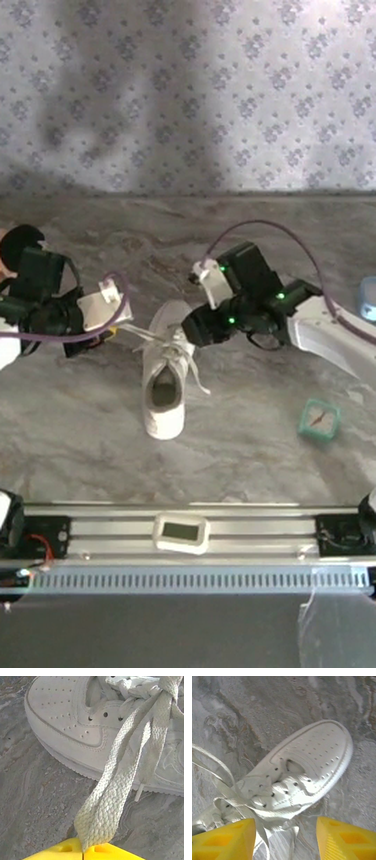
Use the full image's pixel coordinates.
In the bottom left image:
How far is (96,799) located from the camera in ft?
0.27

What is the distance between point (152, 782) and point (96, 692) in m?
0.08

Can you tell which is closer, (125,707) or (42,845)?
(125,707)

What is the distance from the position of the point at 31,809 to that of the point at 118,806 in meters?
0.18

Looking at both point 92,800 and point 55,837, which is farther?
point 55,837

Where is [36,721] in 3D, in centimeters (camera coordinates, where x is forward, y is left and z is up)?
(21.3, 5.3, 4.5)

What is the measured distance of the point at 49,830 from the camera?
23.8 centimetres

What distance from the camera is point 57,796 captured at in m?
0.24

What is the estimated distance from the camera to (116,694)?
0.565 ft

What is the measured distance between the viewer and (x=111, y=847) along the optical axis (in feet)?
0.27

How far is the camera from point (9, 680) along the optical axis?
0.945ft

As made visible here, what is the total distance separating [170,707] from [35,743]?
17.2 centimetres

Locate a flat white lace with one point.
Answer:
[123,772]

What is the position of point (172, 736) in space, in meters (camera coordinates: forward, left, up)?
(0.147, -0.052, 0.020)

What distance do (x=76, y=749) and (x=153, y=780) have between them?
0.07m

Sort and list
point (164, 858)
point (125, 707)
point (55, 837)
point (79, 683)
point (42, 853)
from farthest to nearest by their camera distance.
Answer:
point (55, 837)
point (164, 858)
point (79, 683)
point (125, 707)
point (42, 853)

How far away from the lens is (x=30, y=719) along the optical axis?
0.719 ft

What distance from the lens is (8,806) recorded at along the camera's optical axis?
253 millimetres
